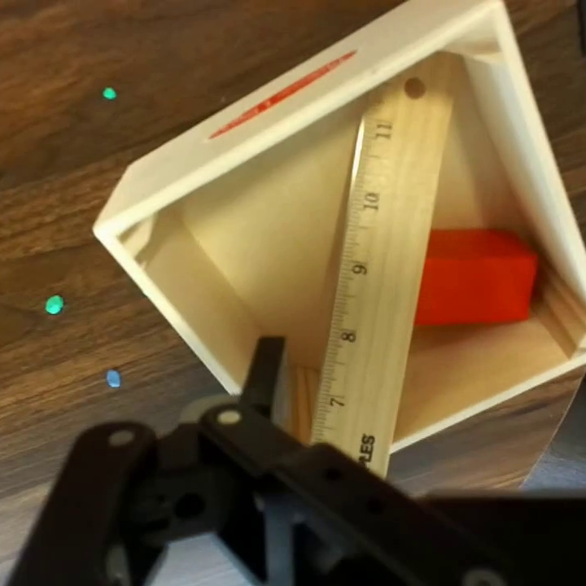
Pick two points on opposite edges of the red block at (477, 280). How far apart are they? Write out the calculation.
Real size ≈ 3.9 cm
Opposite edges: (477, 229), (477, 323)
Apparent size = 323 − 229 = 94 px
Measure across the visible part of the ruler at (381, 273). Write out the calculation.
Real size ≈ 3.0 cm
Opposite edges: (339, 266), (421, 281)
Apparent size = √((421 − 339)² + (281 − 266)²) = 83 px
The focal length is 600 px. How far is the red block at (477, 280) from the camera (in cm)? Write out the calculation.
Distance = focal length × real size ÷ apparent size = 600 × 3.9 ÷ 94 = 24.9 cm
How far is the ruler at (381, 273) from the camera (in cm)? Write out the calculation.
Distance = focal length × real size ÷ apparent size = 600 × 3.0 ÷ 83 = 21.7 cm
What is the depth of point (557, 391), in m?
0.308
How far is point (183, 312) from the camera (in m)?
0.198
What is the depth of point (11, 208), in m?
0.233
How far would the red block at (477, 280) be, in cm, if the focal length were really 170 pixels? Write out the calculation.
Distance = focal length × real size ÷ apparent size = 170 × 3.9 ÷ 94 = 7.1 cm
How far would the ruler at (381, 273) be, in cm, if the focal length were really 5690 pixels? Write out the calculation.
Distance = focal length × real size ÷ apparent size = 5690 × 3.0 ÷ 83 = 205.7 cm
